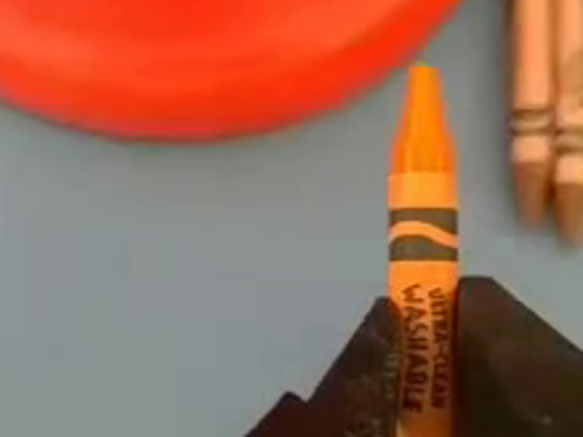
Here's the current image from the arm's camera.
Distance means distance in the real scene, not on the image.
Measure the point at (70, 27) to the point at (504, 366), straight line.
~10.5 cm
Measure the point at (230, 206) to the point at (387, 342), straight line.
~9.1 cm
Measure the point at (515, 35) to the point at (187, 406), straight line.
~10.1 cm
Could you estimate how far the point at (515, 35) is from the camera?
~18.1 cm
